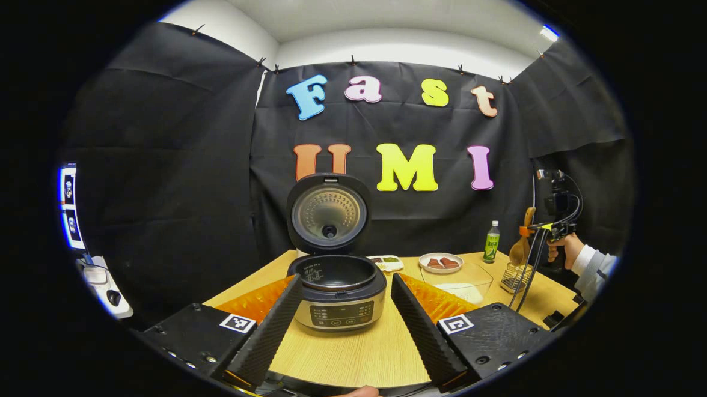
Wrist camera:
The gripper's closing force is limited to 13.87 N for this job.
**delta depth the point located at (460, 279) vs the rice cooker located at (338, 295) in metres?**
Roughly 0.227 metres

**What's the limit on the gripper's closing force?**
The closing force is limited to 13.87 N.

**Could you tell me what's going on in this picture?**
A gripper's two jaws point toward an open rice cooker on a wooden table set with food and a bottle, in front of black curtains with colourful letters, while a person's hand holds another device at the right.

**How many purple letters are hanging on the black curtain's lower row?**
There is one purple letter in the lower row.

